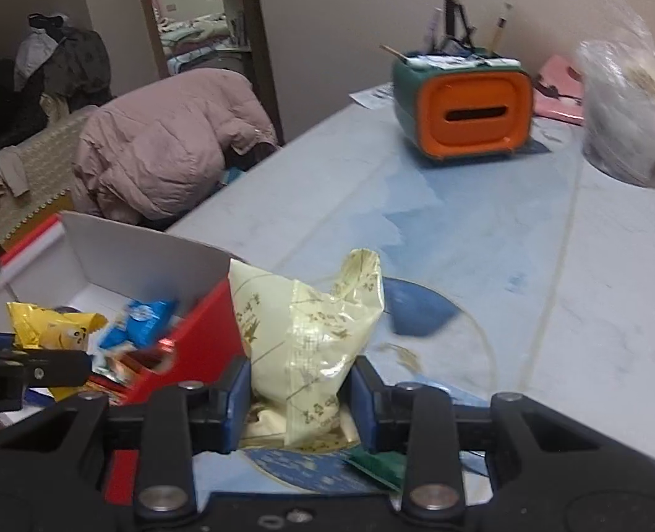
Can you tell me which is farther away, the spot at pixel column 350, row 527 or the spot at pixel column 272, row 267? Answer in a sentence. Given the spot at pixel column 350, row 527 and the spot at pixel column 272, row 267, the farther one from the lens is the spot at pixel column 272, row 267.
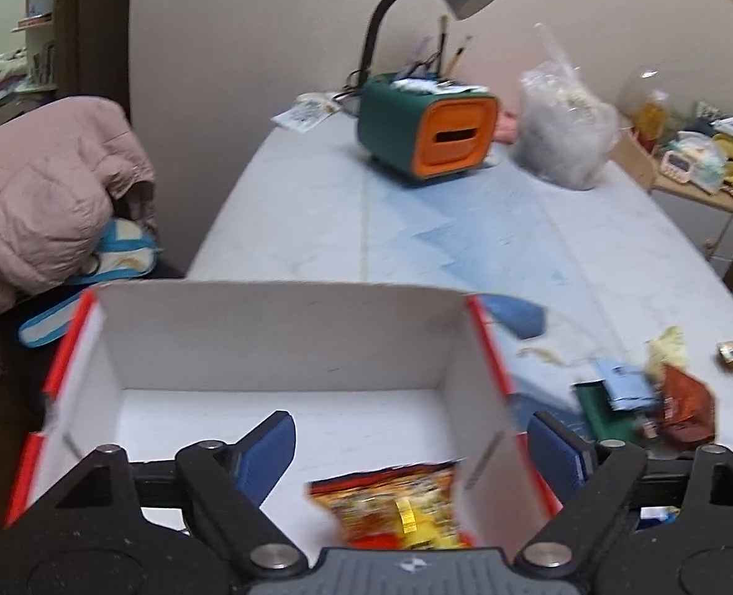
Can you tell me which is farther away, the spot at pixel column 584, row 154 or the spot at pixel column 298, row 58? Answer in a sentence. Given the spot at pixel column 584, row 154 and the spot at pixel column 298, row 58, the farther one from the lens is the spot at pixel column 298, row 58.
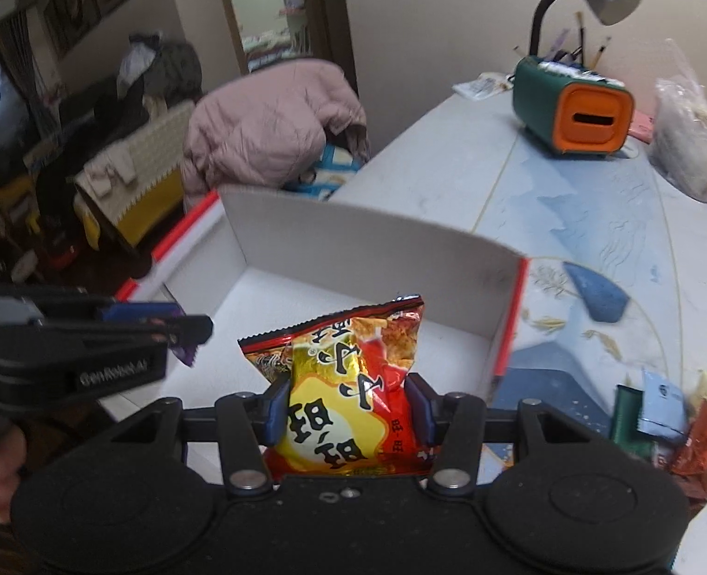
Can you tell me which is farther away, the spot at pixel column 636, row 310 or the spot at pixel column 249, row 126? Answer in a sentence. Given the spot at pixel column 636, row 310 and the spot at pixel column 249, row 126, the farther one from the lens is the spot at pixel column 249, row 126.
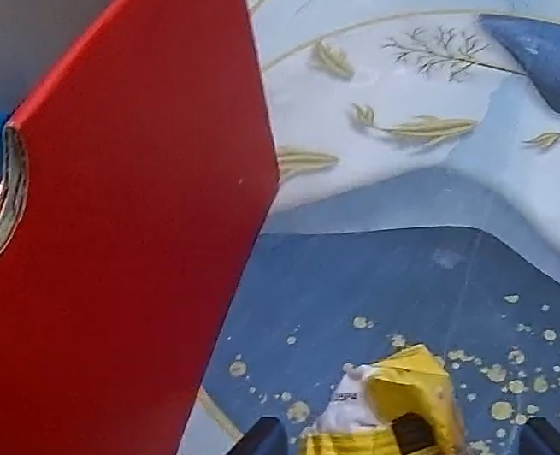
Can you tell me which is farther away, the spot at pixel column 228, row 414 or the spot at pixel column 450, row 120? Answer in a sentence. Given the spot at pixel column 228, row 414 and the spot at pixel column 450, row 120, the farther one from the lens is the spot at pixel column 450, row 120.
